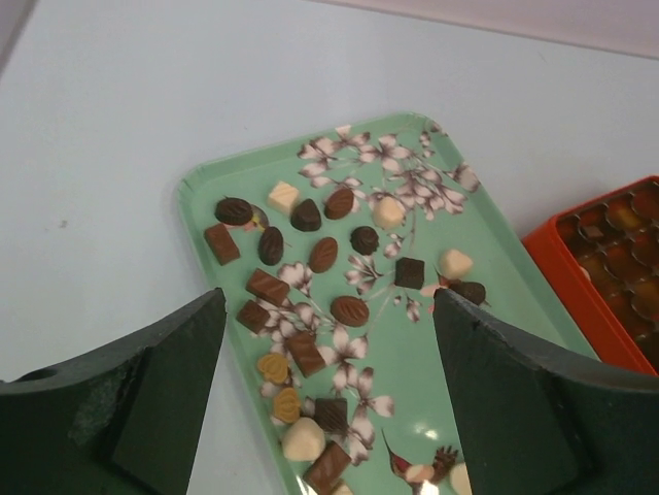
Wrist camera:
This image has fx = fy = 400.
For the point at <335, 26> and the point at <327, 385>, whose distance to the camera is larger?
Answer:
The point at <335, 26>
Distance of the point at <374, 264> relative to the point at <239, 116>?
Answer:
Roughly 22.4 centimeters
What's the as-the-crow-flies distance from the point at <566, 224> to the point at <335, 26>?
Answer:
Roughly 38.6 centimeters
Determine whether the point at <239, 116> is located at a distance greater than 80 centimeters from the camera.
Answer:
Nope
